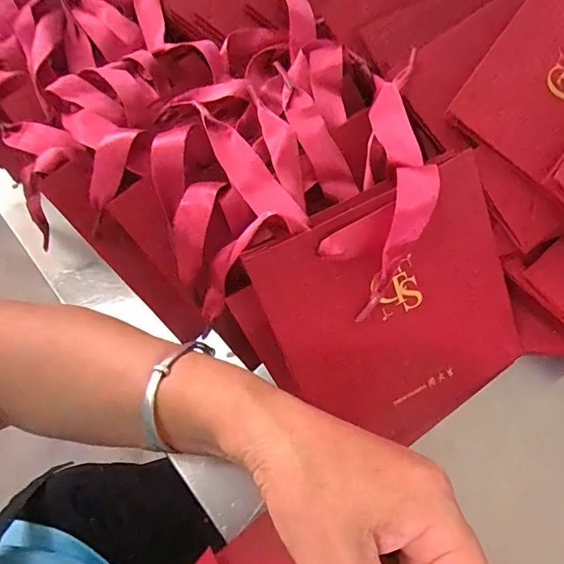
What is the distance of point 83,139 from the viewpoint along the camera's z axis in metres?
0.280

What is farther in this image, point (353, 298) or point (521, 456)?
point (521, 456)

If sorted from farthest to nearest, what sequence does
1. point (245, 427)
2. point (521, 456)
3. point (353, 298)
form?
point (521, 456) → point (353, 298) → point (245, 427)

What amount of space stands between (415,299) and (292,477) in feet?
0.391

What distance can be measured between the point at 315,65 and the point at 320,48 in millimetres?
14

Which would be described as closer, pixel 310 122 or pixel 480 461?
pixel 310 122

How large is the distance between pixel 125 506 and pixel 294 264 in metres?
0.365

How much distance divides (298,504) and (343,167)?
18.4 cm

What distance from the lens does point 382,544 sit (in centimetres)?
18.0

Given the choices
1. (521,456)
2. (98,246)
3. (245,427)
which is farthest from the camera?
(521,456)

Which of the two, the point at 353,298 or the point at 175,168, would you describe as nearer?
the point at 353,298

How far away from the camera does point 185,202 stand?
0.813ft

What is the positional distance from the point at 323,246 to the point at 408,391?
0.105 m

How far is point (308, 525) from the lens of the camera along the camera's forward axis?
6.74 inches

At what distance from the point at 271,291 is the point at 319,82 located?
133 millimetres

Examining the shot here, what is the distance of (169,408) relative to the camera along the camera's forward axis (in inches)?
8.53

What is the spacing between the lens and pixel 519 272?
27.9 cm

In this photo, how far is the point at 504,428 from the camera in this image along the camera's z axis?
0.328 meters

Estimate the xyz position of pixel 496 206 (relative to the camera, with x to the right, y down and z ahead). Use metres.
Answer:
(0.128, -0.045, 0.268)

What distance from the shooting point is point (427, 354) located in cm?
26.1

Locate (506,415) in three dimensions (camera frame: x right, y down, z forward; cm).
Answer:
(16.5, 9.8, 32.9)

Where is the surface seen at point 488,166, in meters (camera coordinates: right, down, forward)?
(0.120, -0.067, 0.260)

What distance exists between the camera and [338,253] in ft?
0.730
